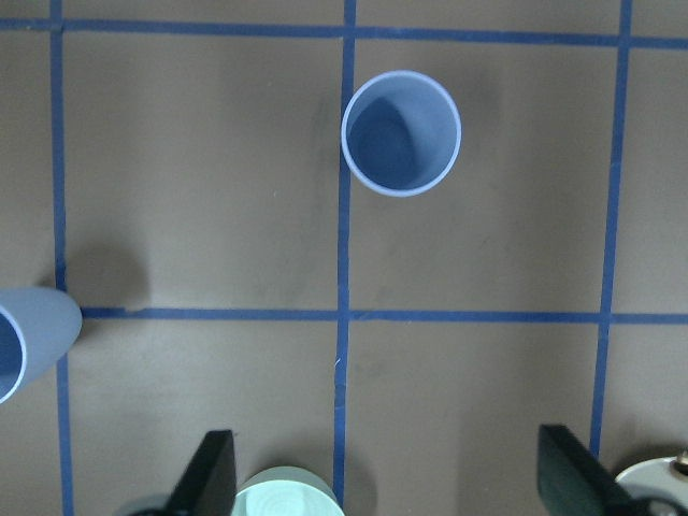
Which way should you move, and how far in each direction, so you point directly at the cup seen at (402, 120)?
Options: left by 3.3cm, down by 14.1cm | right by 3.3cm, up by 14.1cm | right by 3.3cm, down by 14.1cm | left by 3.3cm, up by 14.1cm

right by 3.3cm, up by 14.1cm

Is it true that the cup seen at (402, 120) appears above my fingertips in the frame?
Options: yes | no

yes

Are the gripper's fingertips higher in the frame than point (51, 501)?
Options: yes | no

yes

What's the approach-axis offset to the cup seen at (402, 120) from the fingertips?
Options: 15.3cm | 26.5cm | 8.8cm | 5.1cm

26.5cm

